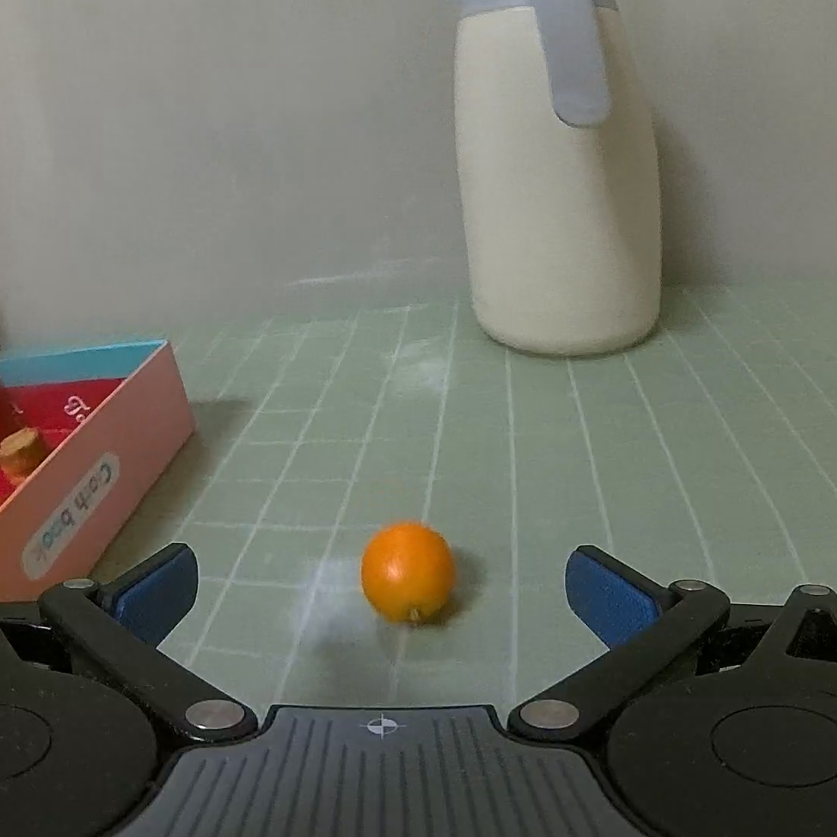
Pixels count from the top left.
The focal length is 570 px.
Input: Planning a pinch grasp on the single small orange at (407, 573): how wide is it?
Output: 3.1 centimeters
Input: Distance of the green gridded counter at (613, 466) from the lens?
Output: 23.9 centimeters
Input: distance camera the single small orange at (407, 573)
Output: 17.2 centimeters
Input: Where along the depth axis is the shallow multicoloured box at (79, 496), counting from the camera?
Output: 22.1 centimeters
